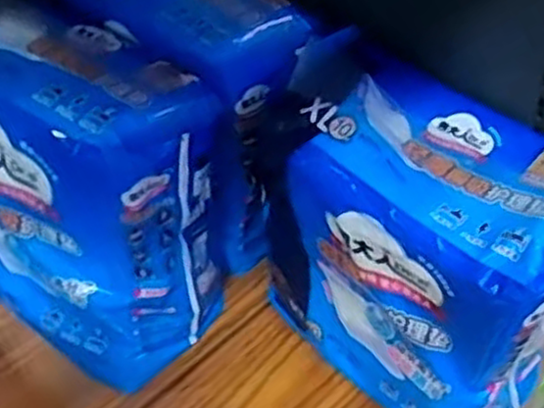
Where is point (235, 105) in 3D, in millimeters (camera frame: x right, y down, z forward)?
(-22, -67, 519)

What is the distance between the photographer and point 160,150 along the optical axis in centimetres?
48.1

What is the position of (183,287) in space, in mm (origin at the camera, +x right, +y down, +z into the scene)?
(-63, 63, 570)

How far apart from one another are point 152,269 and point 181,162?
0.09 m

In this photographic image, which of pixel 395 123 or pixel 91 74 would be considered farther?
pixel 91 74

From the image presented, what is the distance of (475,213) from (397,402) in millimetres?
200

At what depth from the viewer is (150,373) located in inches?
23.70

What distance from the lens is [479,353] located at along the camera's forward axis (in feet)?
1.43

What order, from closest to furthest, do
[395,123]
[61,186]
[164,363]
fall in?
[395,123] < [61,186] < [164,363]

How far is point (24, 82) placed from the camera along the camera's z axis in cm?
50.8

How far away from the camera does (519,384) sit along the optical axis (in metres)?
0.54

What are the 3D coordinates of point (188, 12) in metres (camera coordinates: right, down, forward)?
(-0.054, -0.131, 0.526)

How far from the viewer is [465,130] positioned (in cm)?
44.9

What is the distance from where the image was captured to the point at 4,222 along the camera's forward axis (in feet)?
1.85

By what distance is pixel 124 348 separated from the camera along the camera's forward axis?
0.58m

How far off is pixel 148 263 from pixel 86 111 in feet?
0.38

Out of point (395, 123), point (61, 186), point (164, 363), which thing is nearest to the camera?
point (395, 123)

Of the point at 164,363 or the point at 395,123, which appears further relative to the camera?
the point at 164,363

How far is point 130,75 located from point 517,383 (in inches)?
14.08

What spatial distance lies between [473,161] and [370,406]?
240mm

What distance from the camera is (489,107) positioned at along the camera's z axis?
0.46 m

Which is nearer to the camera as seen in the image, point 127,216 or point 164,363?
point 127,216

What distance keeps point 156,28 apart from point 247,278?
0.24 metres
